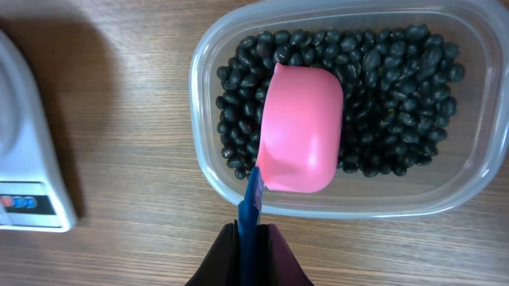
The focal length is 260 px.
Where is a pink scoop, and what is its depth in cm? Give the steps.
Position in the image: (303, 110)
Edge pixels: (293, 192), (308, 68)
Apparent size = sqrt((308 - 293)^2 + (192 - 68)^2) = 125 px
Physical size ≈ 6.8 cm
Depth = focal length * physical size / apparent size = 260 * 6.8 / 125 = 14.1 cm
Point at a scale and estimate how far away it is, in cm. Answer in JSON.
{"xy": [36, 206], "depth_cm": 25.6}
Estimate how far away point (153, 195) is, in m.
0.254
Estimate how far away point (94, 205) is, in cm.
27.0
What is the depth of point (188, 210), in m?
0.252
